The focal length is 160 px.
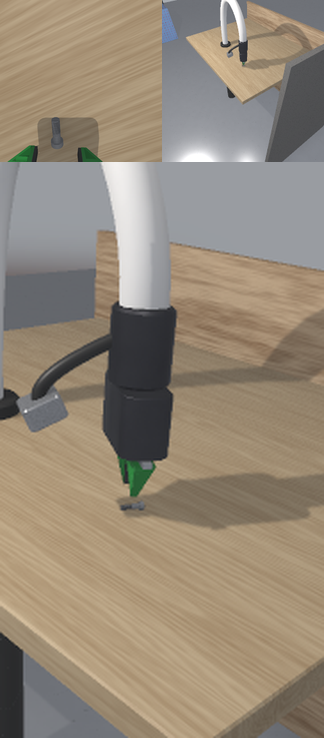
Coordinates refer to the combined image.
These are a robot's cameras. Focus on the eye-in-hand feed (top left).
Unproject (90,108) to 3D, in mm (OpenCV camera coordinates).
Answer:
(6, 20, 119)

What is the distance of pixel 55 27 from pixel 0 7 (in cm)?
3.2

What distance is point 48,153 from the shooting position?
0.437ft

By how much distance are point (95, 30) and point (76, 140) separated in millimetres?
84

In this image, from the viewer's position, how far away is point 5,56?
97 millimetres

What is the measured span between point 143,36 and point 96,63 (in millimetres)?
31

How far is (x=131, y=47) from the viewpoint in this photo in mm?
103

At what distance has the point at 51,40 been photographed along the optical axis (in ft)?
0.317

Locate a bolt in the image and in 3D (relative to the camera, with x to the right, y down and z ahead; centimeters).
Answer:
(56,134), at (-1.8, 3.8, 11.6)

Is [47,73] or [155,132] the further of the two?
[155,132]

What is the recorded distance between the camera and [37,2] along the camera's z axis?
0.088 metres

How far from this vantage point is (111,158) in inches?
5.53

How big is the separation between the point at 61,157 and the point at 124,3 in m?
0.122

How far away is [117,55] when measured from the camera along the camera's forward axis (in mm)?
104

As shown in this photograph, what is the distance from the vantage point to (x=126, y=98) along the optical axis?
11.8cm

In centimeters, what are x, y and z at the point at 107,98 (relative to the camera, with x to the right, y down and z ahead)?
(1.8, 1.2, 11.6)
